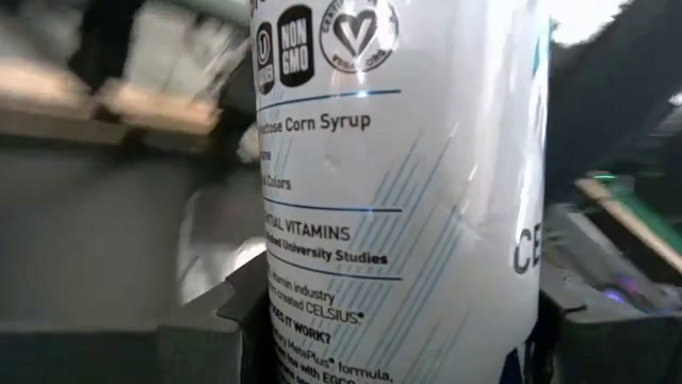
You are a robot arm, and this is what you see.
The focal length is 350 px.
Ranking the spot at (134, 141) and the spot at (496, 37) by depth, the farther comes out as the spot at (134, 141).
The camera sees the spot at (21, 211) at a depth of 41.9 cm.
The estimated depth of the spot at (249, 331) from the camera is 6.4 cm.
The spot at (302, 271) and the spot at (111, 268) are 46.6 cm apart.
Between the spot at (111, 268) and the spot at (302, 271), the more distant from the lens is the spot at (111, 268).
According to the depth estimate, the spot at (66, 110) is 53.3 cm from the camera.
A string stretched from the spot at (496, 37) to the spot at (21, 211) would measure 55.5 cm.
